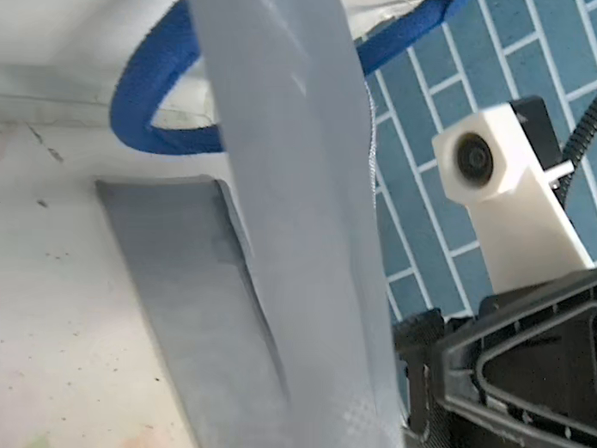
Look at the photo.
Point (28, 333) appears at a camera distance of 29.8 cm.
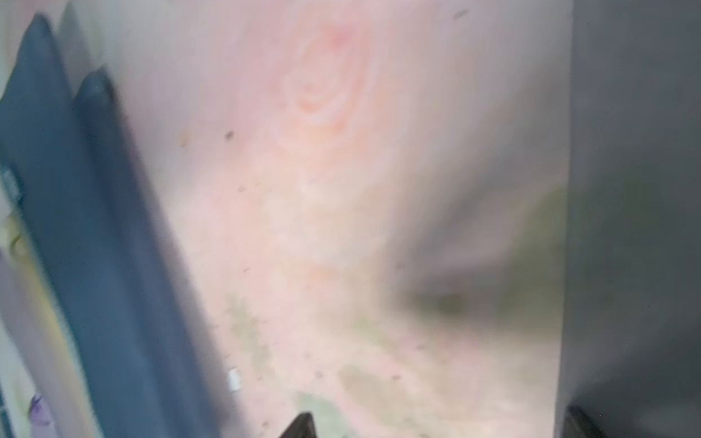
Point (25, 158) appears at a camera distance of 26.3 cm.
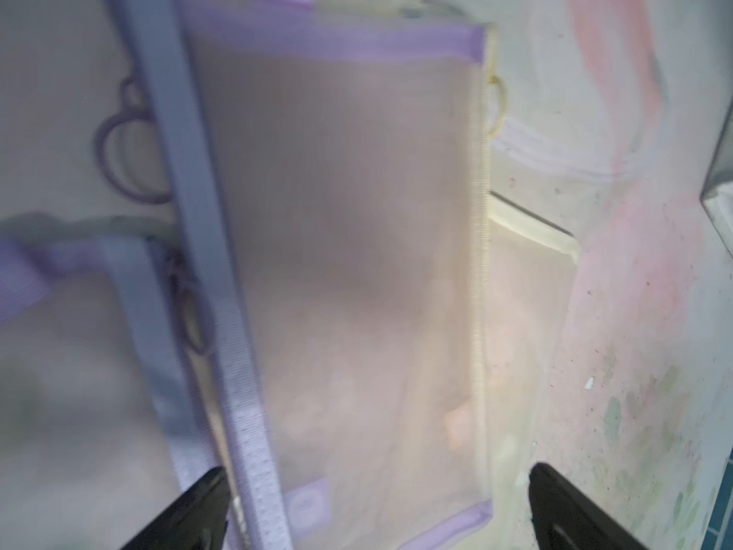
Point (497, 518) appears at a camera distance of 20.5 cm.
